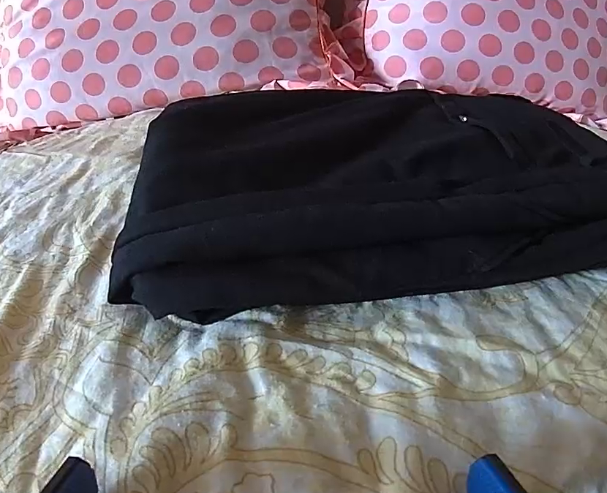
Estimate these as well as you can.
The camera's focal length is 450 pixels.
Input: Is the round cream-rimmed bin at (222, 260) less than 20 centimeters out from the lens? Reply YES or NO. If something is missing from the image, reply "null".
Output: null
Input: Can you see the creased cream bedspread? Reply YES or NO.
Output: YES
